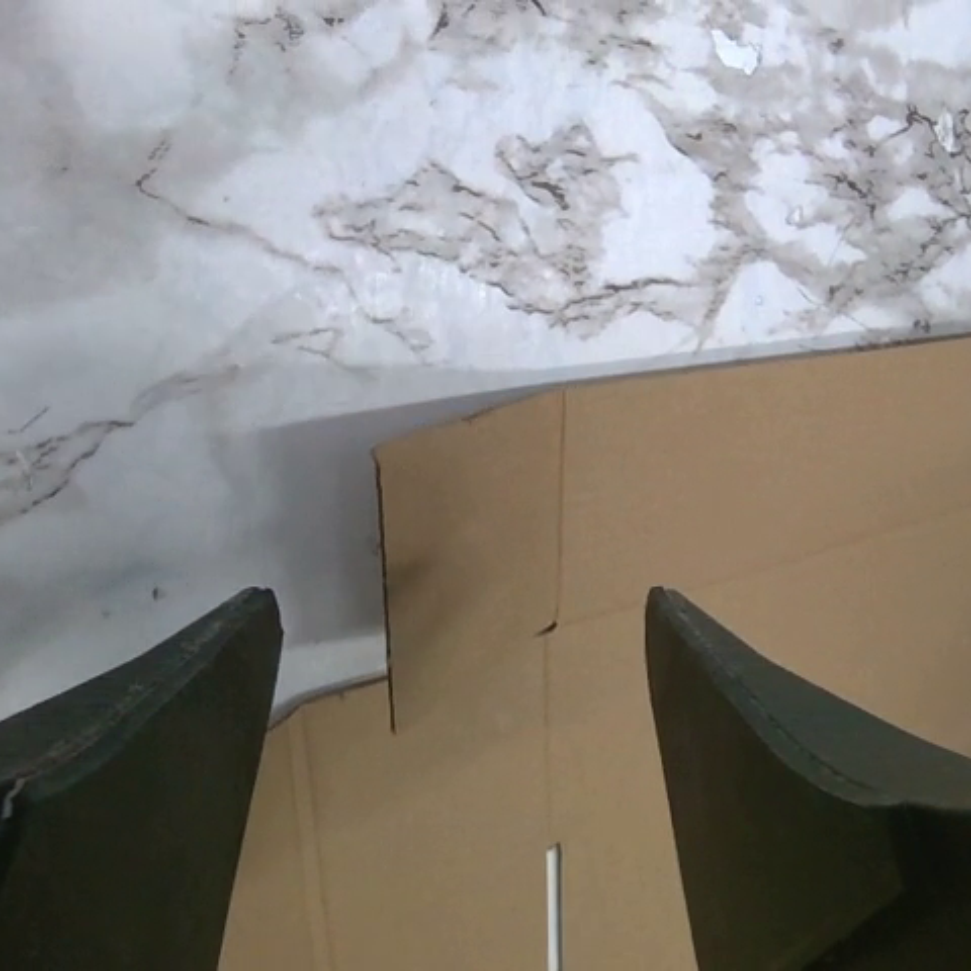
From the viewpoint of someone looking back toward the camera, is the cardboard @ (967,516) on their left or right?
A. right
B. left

B

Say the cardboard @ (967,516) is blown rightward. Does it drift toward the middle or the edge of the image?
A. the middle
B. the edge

B

